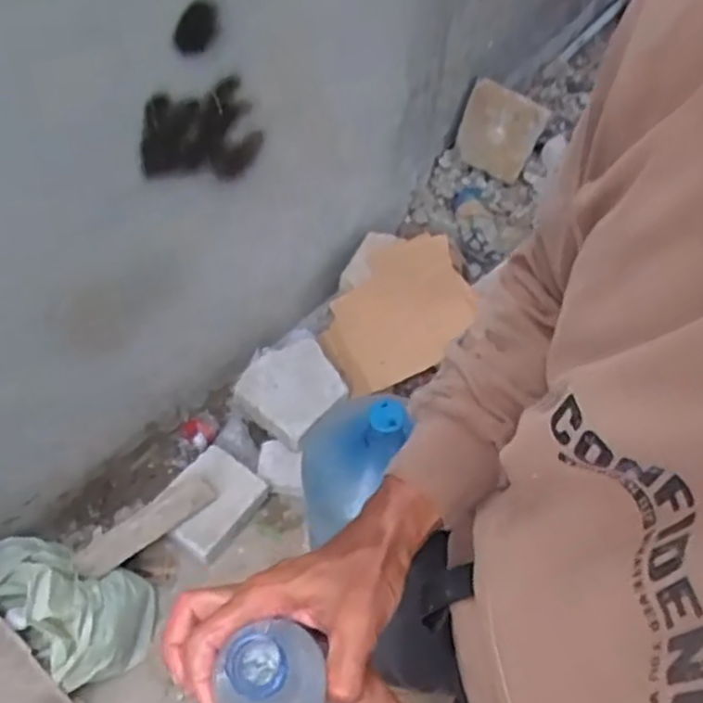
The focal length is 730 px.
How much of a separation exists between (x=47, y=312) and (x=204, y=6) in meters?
0.525

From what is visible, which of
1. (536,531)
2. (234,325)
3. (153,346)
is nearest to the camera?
(536,531)

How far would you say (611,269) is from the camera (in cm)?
29.9

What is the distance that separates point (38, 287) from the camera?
1124 mm

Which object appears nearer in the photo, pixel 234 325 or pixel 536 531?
pixel 536 531

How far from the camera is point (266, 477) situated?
59.37 inches

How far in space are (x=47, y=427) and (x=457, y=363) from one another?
101.0cm

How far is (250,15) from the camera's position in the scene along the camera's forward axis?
1.170 meters

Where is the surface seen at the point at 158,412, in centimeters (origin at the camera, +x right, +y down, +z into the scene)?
(-40.2, 12.6, 151.5)

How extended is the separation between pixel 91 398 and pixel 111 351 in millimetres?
103

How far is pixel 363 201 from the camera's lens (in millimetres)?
1701

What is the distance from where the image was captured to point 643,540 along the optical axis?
0.962 feet

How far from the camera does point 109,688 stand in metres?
1.301

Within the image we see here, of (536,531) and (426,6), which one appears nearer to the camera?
(536,531)

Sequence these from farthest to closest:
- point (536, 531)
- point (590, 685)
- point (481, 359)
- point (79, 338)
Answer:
point (79, 338)
point (481, 359)
point (536, 531)
point (590, 685)

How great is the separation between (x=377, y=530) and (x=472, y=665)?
153 millimetres

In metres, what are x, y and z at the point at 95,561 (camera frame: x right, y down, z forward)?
(-0.466, 0.382, 1.325)

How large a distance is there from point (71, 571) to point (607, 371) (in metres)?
1.193

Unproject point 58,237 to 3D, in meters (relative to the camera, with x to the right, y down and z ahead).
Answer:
(-0.440, -0.171, 1.096)

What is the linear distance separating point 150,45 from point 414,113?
0.807m

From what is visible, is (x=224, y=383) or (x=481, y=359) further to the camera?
(x=224, y=383)

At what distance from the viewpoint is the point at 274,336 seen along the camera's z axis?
1674 millimetres

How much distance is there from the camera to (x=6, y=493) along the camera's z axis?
1.296 meters
